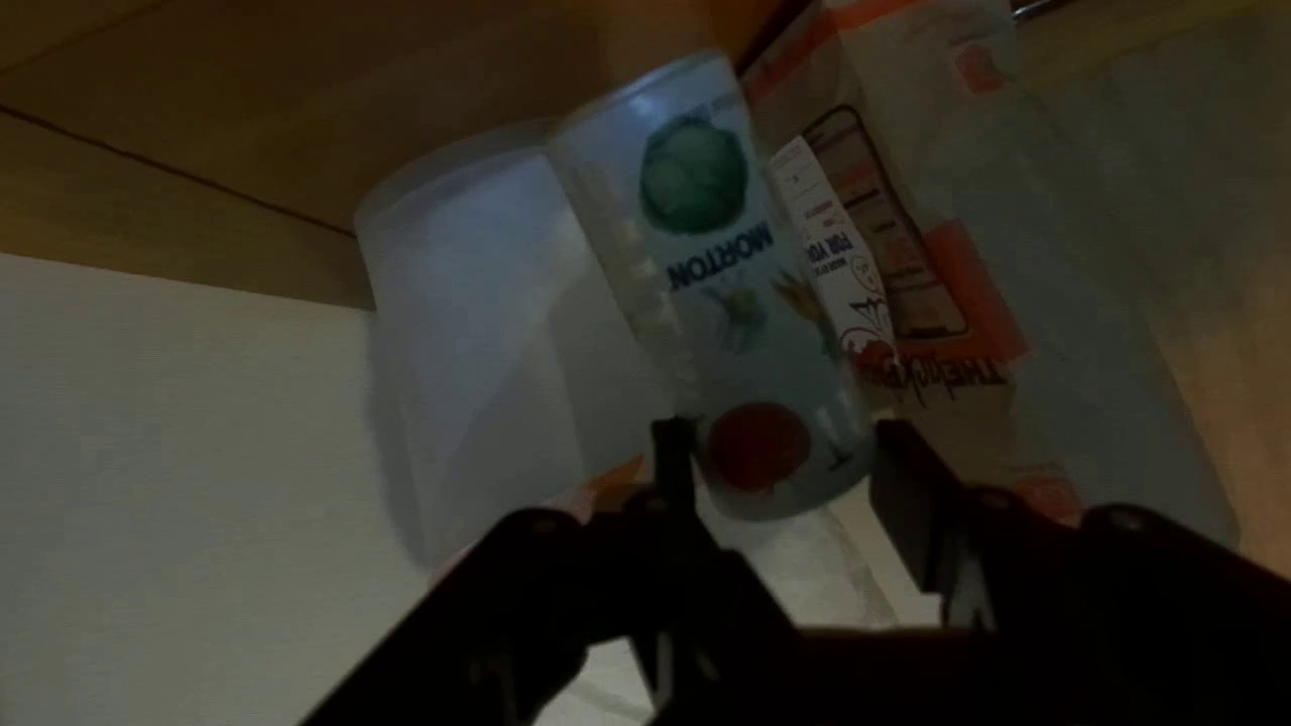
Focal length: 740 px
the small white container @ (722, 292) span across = 4 centimeters.
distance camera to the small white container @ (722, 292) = 15 centimeters.
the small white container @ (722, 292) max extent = 9 centimeters.
